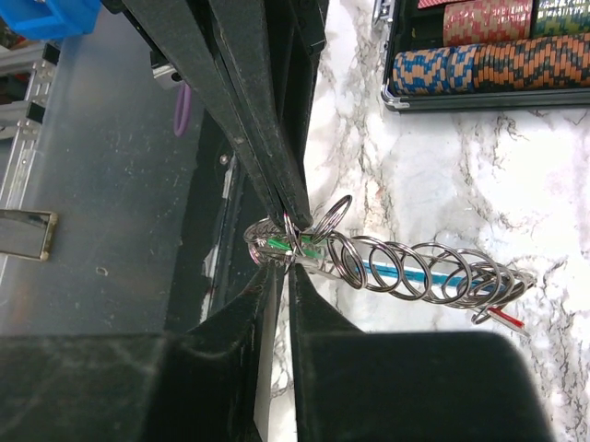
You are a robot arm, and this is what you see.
quick q: the surface at (x=299, y=102) farther from cam than the surface at (x=53, y=160)?
[1] Yes
[2] No
-> [2] No
Is the surface at (x=171, y=170) nearer than 20 cm to the camera or not?
[1] No
[2] Yes
-> [1] No
Tell me the depth offset from the surface at (x=493, y=136) to the surface at (x=26, y=254).
[1] 47.9 cm
[2] 13.2 cm
[3] 91.3 cm
[4] 25.2 cm
-> [4] 25.2 cm
